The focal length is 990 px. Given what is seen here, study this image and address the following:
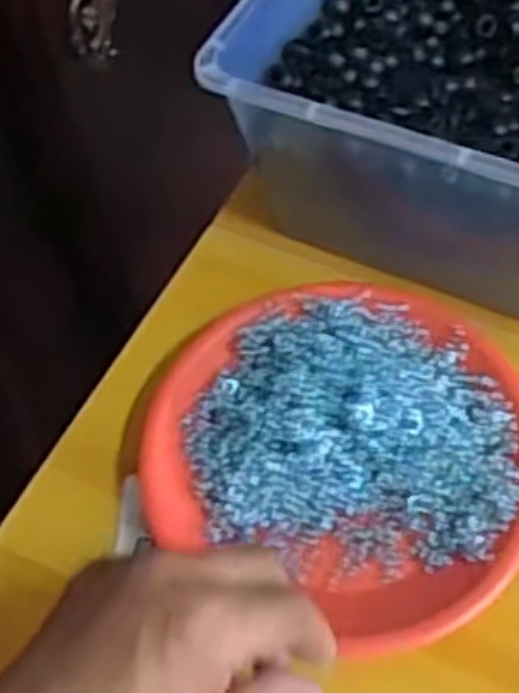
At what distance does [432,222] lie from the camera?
57.3 centimetres

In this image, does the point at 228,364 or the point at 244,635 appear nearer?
the point at 244,635

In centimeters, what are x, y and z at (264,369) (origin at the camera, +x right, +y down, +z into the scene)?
(0.3, 1.2, 52.5)

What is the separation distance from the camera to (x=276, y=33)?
54.8cm

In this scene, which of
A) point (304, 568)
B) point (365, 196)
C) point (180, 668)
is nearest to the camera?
point (180, 668)

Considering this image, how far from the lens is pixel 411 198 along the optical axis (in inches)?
22.59

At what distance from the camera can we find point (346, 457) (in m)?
0.500

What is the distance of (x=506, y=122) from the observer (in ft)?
1.813

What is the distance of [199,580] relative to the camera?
374 mm

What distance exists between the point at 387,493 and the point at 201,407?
10.7cm

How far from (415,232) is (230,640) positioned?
293mm

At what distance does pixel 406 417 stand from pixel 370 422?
1.8 centimetres

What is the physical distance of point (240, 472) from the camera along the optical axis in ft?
1.662

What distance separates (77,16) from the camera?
624 millimetres

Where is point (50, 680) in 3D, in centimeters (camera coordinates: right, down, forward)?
(-7.3, 11.5, 36.4)

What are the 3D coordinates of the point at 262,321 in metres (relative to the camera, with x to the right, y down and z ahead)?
(0.002, -0.014, 0.547)

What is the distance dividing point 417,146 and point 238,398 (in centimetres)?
16.1

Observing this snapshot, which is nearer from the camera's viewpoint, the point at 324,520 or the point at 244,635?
the point at 244,635

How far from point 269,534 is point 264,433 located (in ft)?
0.161

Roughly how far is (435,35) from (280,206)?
14.8 cm

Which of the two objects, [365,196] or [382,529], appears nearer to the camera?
[382,529]

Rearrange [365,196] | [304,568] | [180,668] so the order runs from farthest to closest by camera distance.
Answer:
[365,196] → [304,568] → [180,668]

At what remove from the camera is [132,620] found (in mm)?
360
